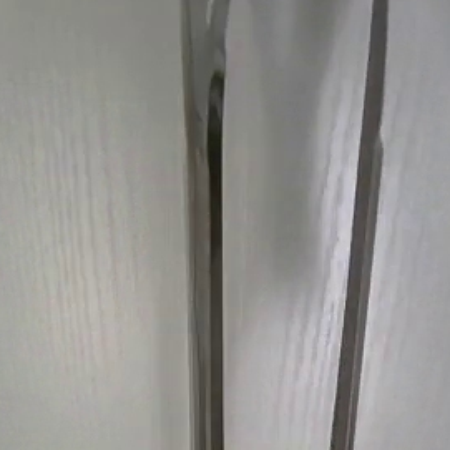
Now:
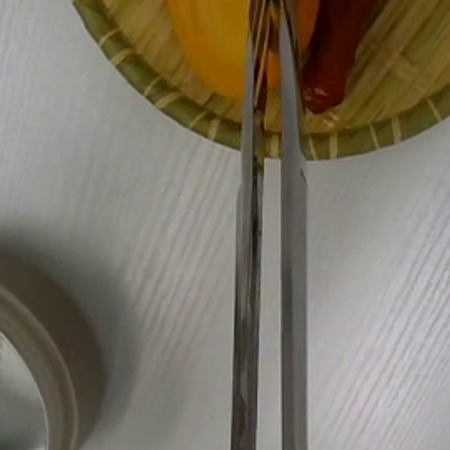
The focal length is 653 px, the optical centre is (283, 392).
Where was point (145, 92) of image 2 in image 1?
out of view
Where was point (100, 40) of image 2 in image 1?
out of view
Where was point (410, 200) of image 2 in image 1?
out of view
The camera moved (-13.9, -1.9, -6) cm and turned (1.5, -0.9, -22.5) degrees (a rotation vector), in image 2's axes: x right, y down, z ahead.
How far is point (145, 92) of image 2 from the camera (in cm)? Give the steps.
Same point in image 1: out of view, so can't triangulate
Depth ≈ 22.8 cm
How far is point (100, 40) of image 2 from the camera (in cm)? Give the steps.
Same point in image 1: out of view, so can't triangulate
Depth ≈ 22.3 cm
